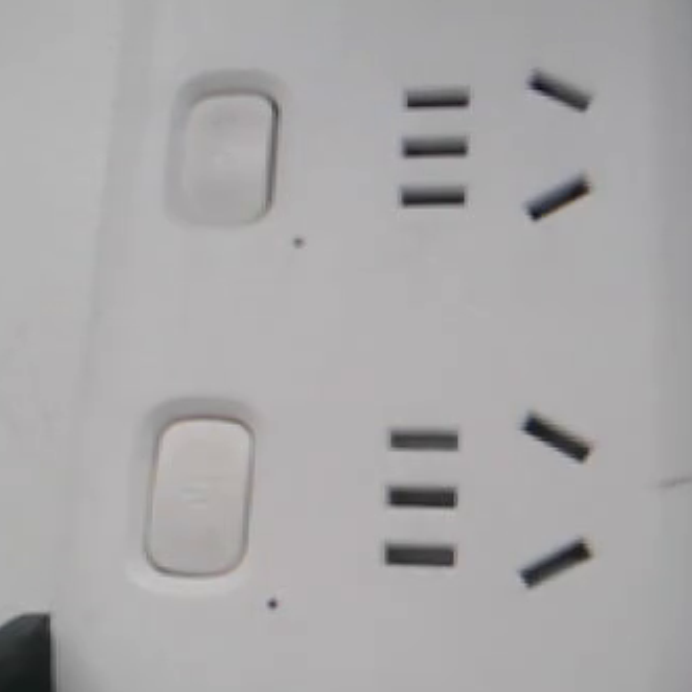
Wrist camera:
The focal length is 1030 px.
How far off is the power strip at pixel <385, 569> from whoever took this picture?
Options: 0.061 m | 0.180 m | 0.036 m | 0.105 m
0.105 m
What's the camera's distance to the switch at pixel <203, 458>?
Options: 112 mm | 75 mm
112 mm
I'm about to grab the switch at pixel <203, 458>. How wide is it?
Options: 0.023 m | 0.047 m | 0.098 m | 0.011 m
0.011 m
